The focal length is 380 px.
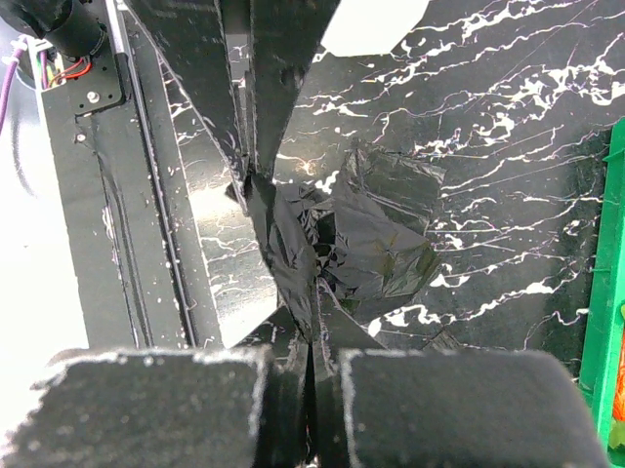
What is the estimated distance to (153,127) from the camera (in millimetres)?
487

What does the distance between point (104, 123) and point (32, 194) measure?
130mm

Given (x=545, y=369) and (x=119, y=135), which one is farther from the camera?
(x=119, y=135)

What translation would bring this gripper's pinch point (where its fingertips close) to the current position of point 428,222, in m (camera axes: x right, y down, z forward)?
(0.126, -0.036, 0.275)

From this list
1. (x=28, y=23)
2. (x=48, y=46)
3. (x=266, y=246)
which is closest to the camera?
(x=266, y=246)

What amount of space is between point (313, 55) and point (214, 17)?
0.030 m

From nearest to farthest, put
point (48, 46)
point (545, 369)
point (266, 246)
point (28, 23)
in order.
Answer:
point (545, 369) < point (266, 246) < point (28, 23) < point (48, 46)

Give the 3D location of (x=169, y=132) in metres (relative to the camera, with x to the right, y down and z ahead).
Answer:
(-0.187, -0.135, 0.484)

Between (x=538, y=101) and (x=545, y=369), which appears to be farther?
(x=538, y=101)

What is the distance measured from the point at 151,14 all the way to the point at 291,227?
0.234 feet

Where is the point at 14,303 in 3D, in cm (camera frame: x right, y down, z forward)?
(-37.8, 8.2, 47.3)

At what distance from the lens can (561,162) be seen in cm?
43.1

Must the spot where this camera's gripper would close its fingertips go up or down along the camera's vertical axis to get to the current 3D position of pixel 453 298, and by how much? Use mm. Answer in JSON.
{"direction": "down", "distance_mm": 48}

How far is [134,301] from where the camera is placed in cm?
45.7

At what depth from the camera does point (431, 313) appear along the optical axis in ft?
1.397

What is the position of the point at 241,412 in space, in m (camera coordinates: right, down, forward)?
(-0.006, 0.015, 0.032)

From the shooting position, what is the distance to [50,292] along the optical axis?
1.542 ft

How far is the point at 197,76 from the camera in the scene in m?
0.110

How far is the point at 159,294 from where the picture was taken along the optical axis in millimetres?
457

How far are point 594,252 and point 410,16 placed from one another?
1.138 feet

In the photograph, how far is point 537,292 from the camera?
0.417 m

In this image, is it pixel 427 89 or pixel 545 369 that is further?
pixel 427 89

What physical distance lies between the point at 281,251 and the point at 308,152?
1.154ft

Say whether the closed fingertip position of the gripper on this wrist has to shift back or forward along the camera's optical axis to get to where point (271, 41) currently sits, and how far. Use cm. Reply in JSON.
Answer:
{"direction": "back", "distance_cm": 4.7}

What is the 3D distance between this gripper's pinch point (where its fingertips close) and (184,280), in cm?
35.7

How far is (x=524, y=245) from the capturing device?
424 millimetres

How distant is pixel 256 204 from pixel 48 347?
474 millimetres
